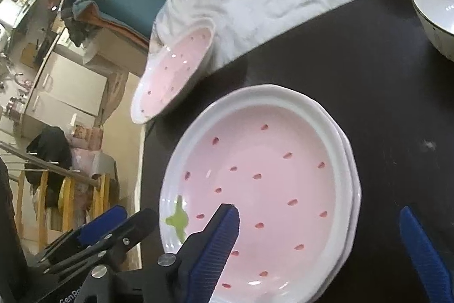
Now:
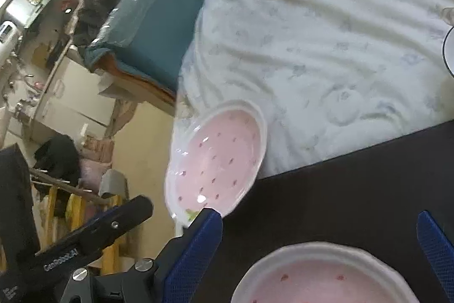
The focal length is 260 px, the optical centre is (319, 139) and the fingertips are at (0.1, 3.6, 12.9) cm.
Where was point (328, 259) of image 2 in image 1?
[252, 104]
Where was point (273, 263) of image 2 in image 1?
[203, 124]
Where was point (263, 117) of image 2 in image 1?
[216, 26]
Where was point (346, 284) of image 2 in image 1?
[271, 133]
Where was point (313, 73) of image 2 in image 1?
out of view
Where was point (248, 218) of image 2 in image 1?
[192, 104]
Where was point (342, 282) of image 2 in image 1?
[267, 131]
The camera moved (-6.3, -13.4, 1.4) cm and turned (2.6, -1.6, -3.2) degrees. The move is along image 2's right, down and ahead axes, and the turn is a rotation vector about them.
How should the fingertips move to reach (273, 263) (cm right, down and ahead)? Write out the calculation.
Same point in image 1: (203, 124)
Lens distortion: too large to triangulate
Estimated depth ≈ 23.5 cm
Right of the camera ≈ -4.5 cm
Down from the camera ≈ 12.3 cm
From the fingertips = (right, down, depth) − fingertips = (-4.5, 12.3, 23.5) − (0.1, 3.6, 12.9) = (-4.6, 8.7, 10.6) cm
Would closing now pinch that exact spot? no
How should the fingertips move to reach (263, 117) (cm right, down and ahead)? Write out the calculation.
Same point in image 1: (216, 26)
Lens distortion: too large to triangulate
Estimated depth ≈ 35.2 cm
Right of the camera = (x − centre x) × depth ÷ focal length = (263 − 319) × 35.2 ÷ 260 = -7.6 cm
Down from the camera = (y − centre y) × depth ÷ focal length = (117 − 139) × 35.2 ÷ 260 = -3.0 cm
From the fingertips = (right, down, depth) − fingertips = (-7.6, -3.0, 35.2) − (0.1, 3.6, 12.9) = (-7.7, -6.6, 22.3) cm
Would closing now pinch that exact spot? no
